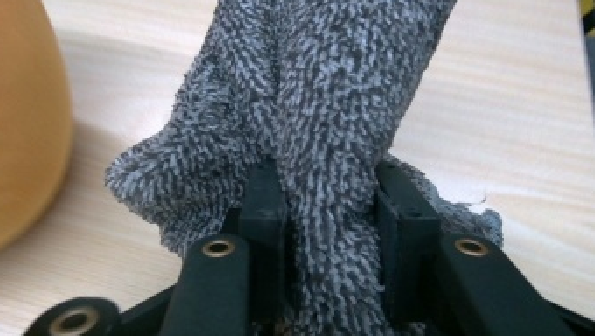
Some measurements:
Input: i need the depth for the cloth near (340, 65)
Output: 83 mm
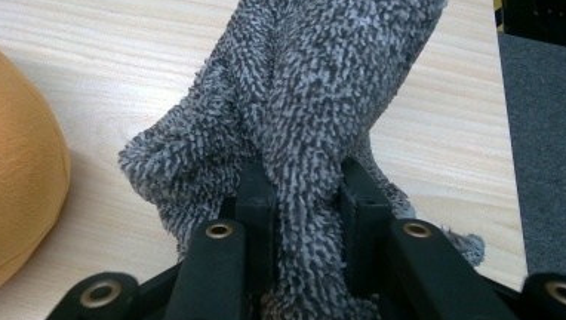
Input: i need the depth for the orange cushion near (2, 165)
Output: 109 mm
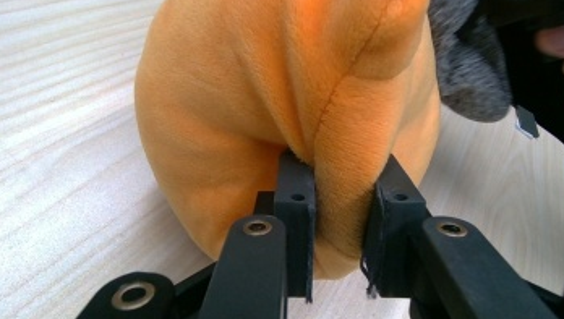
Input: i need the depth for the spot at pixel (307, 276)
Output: 81 mm
